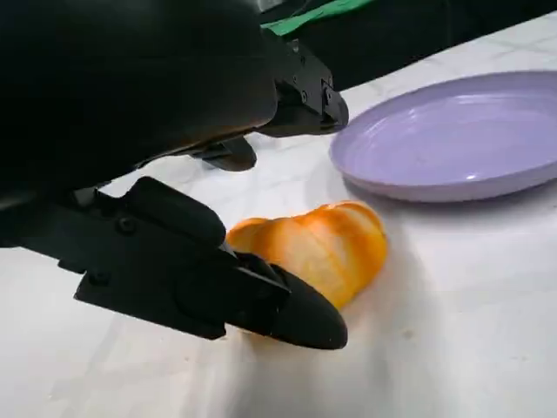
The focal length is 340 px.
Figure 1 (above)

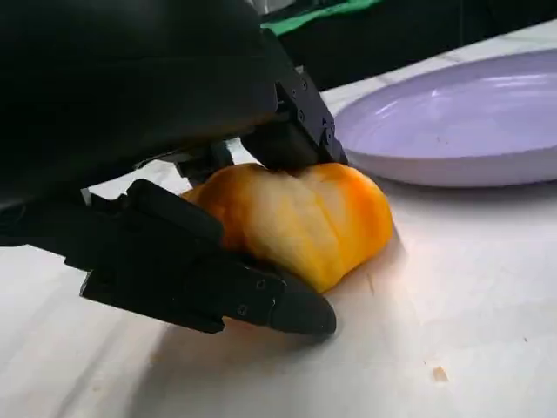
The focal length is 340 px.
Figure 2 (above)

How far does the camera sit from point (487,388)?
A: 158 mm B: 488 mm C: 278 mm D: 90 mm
D

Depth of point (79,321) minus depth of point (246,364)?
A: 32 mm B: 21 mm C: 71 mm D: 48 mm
D

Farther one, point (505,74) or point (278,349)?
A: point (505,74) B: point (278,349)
A

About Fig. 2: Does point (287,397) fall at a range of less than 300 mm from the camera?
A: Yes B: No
A

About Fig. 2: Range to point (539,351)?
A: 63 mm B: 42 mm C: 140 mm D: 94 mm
D

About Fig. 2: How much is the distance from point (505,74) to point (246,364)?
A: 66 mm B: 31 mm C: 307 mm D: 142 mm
C

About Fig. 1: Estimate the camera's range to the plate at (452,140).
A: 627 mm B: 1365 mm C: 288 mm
C

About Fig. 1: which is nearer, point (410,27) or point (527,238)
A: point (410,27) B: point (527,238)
B

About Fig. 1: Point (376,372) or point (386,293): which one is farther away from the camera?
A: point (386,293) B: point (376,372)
A

